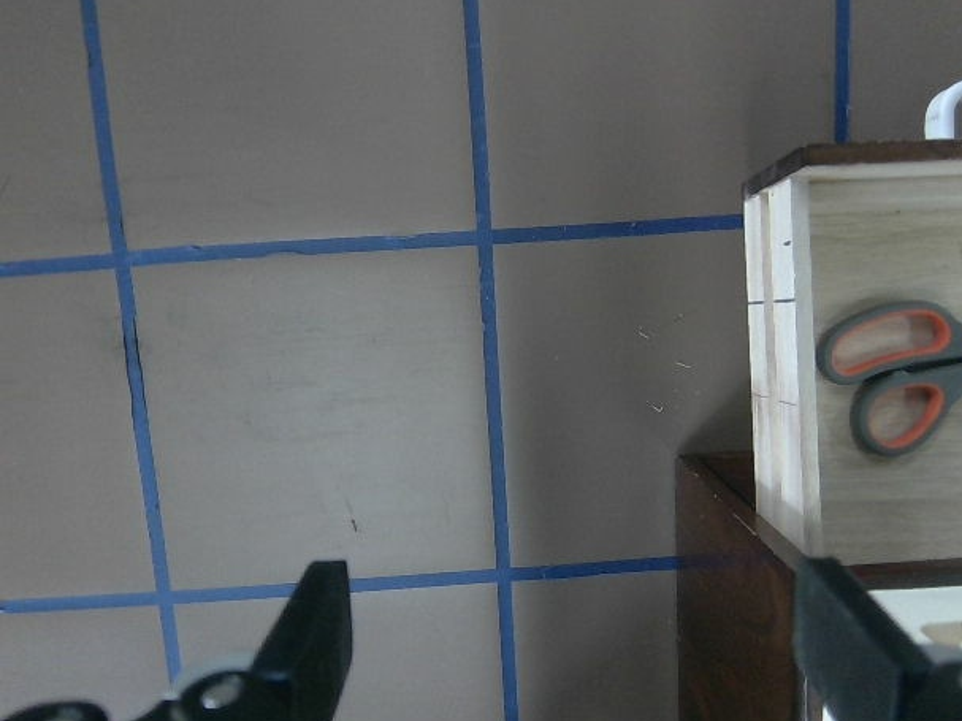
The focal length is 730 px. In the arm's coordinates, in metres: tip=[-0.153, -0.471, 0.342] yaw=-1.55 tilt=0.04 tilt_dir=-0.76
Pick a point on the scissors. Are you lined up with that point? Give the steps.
Scissors: pixel (896, 381)
Spot straight below the gripper: (517, 407)
Gap right in the picture ≈ 0.203 m
Gap up in the picture ≈ 0.029 m
Picture right, in the arm's axes = (cos(yaw), sin(yaw)) = (cos(-1.55), sin(-1.55)) = (0.021, -1.000)
Picture up, in the arm's axes = (-sin(yaw), cos(yaw)) = (1.000, 0.021)
Move = gap right × picture right + gap up × picture up = 0.203 × (0.021, -1.000) + 0.029 × (1.000, 0.021) = (0.033, -0.202) m
Target = tip + move = (-0.153, -0.471) + (0.033, -0.202) = (-0.120, -0.673) m
Distance to move = √(0.033² + (-0.202)²) = 0.205 m
Lined up (within 0.02 m)? 0.205 ≥ 0.02, so no
